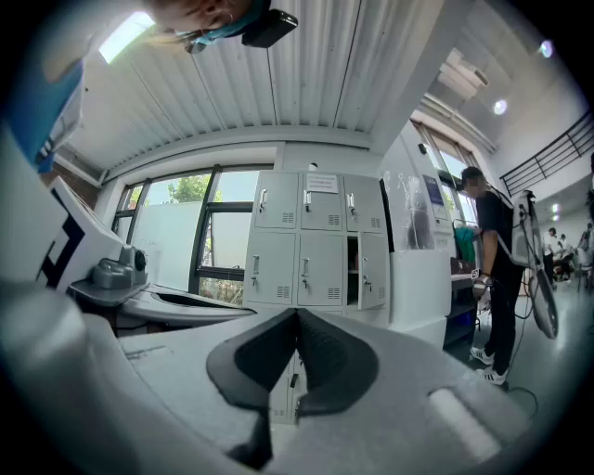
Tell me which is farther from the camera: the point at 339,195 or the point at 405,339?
the point at 339,195

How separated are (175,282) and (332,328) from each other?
2.266 metres

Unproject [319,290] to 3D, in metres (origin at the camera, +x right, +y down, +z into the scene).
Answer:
(0.121, 0.308, 0.771)

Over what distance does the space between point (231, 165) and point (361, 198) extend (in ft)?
6.428

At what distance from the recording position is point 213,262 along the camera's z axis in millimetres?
1619

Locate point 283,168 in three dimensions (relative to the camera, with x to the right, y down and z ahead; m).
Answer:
(-0.178, -0.811, 1.540)

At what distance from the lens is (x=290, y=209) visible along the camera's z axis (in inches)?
35.18

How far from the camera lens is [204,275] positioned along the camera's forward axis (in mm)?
1478

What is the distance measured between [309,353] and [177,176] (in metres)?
3.035

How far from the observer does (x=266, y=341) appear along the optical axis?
6.8 centimetres

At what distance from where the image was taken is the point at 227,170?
188.5 centimetres

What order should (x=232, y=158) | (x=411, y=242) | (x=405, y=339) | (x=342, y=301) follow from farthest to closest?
1. (x=232, y=158)
2. (x=411, y=242)
3. (x=342, y=301)
4. (x=405, y=339)

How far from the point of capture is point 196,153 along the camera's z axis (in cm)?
161.8

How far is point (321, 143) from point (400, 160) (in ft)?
3.836

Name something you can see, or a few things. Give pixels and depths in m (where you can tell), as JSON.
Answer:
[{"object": "open door", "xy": [373, 268], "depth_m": 0.733}, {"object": "standing person", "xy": [497, 268]}]

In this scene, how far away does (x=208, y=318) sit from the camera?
0.077m

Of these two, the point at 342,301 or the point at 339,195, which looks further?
the point at 339,195

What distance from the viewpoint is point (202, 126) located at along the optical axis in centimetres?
142.9
